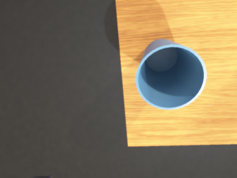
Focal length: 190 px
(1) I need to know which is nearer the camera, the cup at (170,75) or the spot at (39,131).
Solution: the cup at (170,75)
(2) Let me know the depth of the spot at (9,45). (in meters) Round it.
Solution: 0.36 meters
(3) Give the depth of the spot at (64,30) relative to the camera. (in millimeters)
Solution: 336 millimeters
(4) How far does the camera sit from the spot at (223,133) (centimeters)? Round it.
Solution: 39 centimeters
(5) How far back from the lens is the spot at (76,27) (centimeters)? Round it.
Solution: 33 centimeters
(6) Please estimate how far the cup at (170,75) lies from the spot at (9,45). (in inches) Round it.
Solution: 11 inches
